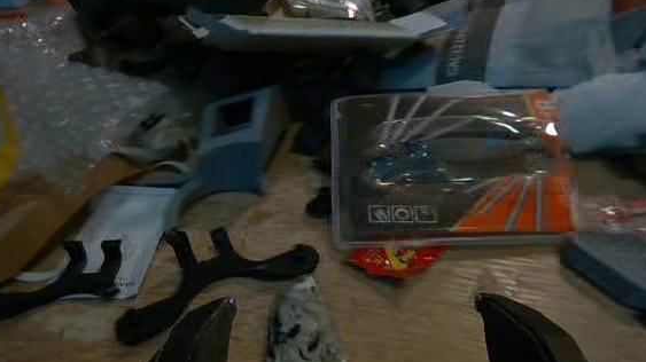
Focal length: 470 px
Q1. Quick check: width of the orange card? A rough figure will do.
A1. 119 millimeters

Q2. I need the actual distance from the black forked plastic bracket to the orange card, not the on-screen one. A rough figure will do.
A2. 135 millimeters

